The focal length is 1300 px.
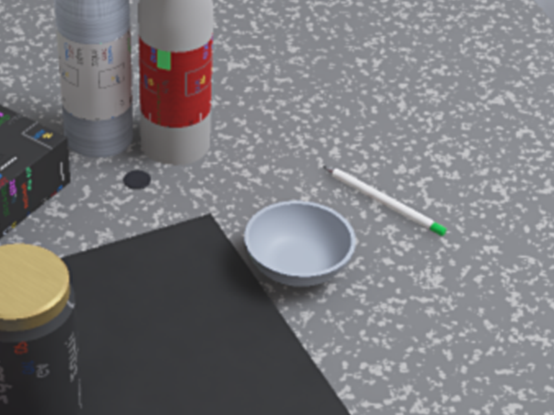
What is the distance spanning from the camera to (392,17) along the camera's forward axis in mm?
1296

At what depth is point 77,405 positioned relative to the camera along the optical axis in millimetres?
883

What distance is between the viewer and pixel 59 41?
3.443 feet

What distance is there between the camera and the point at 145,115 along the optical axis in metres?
1.089

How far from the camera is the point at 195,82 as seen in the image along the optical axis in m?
1.059

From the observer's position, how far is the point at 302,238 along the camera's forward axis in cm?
103.7

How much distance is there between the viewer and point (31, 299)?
803mm
